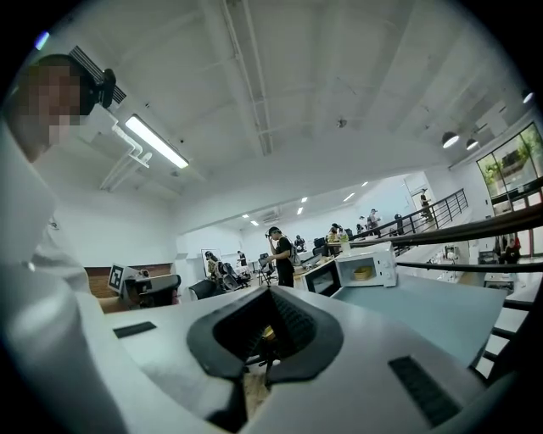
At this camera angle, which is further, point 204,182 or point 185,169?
point 204,182

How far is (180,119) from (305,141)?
264.1 cm

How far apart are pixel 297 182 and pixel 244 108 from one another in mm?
1742

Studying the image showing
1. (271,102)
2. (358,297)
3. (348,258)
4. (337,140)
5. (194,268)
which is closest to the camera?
(358,297)

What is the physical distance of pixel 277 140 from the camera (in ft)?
8.838

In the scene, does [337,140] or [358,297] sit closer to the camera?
[358,297]

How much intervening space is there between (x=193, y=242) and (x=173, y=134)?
9.201 feet

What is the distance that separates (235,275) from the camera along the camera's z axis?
3.976 meters

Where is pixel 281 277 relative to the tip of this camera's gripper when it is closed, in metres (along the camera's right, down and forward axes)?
(0.172, 0.926, 1.982)

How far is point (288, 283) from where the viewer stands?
6.661ft

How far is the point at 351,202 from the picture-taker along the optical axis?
16.039ft

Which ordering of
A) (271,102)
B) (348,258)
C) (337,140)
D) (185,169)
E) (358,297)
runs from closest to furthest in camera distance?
1. (358,297)
2. (348,258)
3. (271,102)
4. (185,169)
5. (337,140)

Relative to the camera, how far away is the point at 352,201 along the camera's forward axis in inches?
192.69

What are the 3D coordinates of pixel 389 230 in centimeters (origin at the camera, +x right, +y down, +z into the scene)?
(354.2, 28.3, 306.0)

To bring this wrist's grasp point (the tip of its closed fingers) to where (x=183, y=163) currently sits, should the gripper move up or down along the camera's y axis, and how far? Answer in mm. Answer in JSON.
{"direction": "up", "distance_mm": 972}

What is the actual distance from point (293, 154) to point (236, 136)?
1353mm

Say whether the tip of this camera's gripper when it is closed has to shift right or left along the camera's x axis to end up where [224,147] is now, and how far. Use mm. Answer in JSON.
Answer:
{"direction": "left", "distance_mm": 963}

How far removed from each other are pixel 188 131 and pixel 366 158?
3956mm

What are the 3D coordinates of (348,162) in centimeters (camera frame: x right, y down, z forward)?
(185.1, -141.6, 266.6)

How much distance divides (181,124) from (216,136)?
0.669 m

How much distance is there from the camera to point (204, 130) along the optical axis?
70.70 inches

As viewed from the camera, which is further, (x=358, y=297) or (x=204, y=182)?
(x=204, y=182)

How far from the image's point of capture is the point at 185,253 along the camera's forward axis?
2821 mm

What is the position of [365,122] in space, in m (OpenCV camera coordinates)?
(2.428, -2.556, 2.386)

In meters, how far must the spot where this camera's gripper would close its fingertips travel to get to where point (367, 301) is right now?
0.850

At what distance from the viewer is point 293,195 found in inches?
105.31

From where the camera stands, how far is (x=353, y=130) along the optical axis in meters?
2.701
